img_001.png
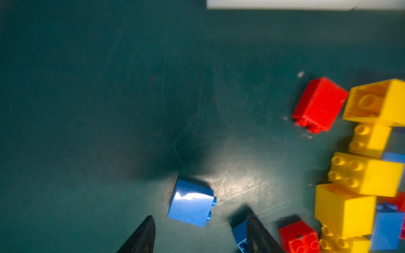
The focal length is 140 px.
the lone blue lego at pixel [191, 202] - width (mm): 39
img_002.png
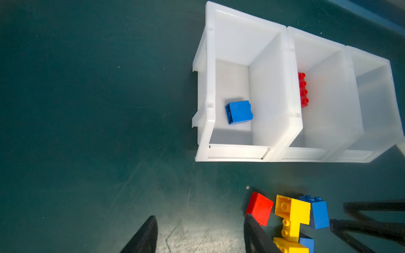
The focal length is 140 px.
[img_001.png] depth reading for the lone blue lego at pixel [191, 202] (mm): 137
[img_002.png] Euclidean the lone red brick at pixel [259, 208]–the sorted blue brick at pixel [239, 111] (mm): 146
